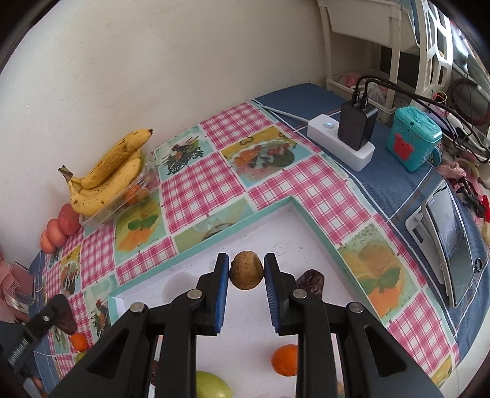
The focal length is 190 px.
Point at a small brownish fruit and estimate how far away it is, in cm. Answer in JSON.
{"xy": [247, 270], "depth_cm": 11.0}
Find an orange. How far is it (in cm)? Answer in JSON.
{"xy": [284, 357], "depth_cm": 13.0}
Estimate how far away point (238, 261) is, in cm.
11.4
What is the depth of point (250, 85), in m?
0.38
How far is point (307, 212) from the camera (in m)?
0.20
